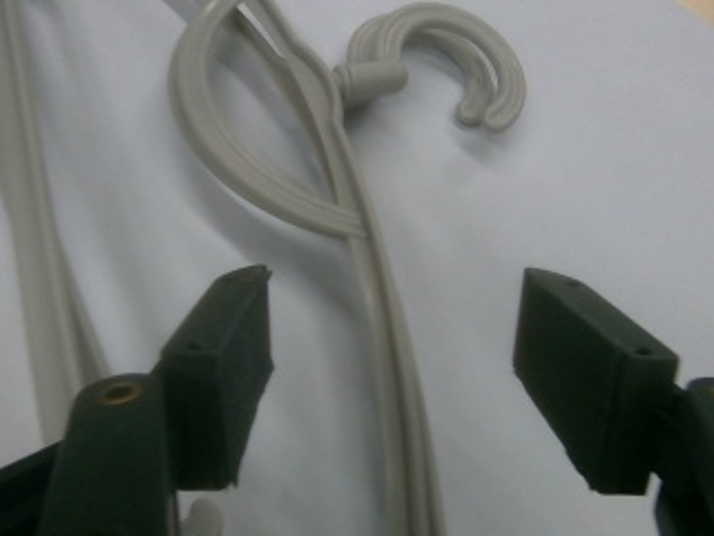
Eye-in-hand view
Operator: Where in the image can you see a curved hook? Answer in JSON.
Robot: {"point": [505, 72]}
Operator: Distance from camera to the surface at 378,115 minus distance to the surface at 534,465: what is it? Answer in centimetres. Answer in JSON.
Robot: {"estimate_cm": 5.1}
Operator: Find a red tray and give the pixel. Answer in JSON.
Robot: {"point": null}
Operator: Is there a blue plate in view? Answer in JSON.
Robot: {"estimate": false}
